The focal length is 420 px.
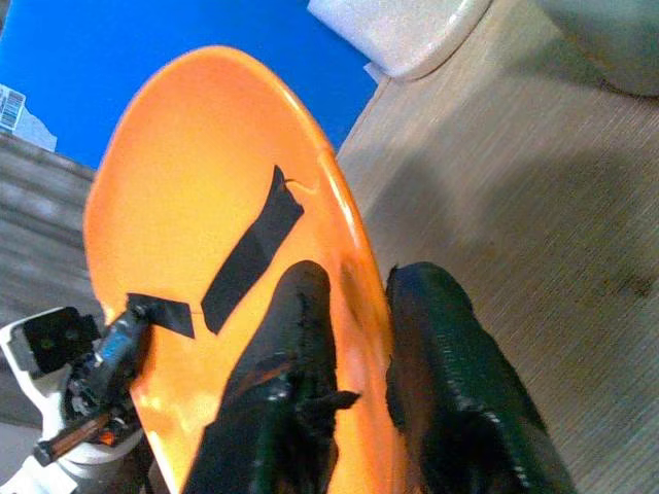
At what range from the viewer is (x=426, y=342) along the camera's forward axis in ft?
0.22

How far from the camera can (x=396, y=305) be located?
0.08m

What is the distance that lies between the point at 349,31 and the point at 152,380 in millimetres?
273

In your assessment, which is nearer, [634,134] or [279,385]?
[279,385]

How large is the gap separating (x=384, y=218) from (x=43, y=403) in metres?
0.27

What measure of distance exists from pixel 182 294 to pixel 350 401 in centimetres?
17.9

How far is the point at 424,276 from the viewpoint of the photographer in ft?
0.27

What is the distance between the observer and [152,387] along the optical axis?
0.847ft

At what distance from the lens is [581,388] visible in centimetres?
13.0

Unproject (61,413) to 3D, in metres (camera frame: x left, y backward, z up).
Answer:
(0.183, -0.282, -0.116)

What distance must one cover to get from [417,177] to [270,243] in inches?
5.70

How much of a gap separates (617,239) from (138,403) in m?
0.27

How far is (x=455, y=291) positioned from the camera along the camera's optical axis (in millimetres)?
79

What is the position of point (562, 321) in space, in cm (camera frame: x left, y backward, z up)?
(-8.1, -14.4, -2.8)

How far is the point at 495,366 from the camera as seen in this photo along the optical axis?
6.3cm

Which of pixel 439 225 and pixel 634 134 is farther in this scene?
pixel 439 225

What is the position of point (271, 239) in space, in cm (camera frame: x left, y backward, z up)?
(2.2, -15.8, 0.1)

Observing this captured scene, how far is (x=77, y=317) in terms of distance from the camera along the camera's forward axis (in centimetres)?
31.8

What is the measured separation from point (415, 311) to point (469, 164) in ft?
0.58

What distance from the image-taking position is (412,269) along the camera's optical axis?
0.09m

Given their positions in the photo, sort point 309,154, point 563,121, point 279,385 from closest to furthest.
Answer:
point 279,385 → point 309,154 → point 563,121

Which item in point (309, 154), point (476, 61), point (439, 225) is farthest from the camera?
point (476, 61)

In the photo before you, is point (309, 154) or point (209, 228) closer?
point (309, 154)
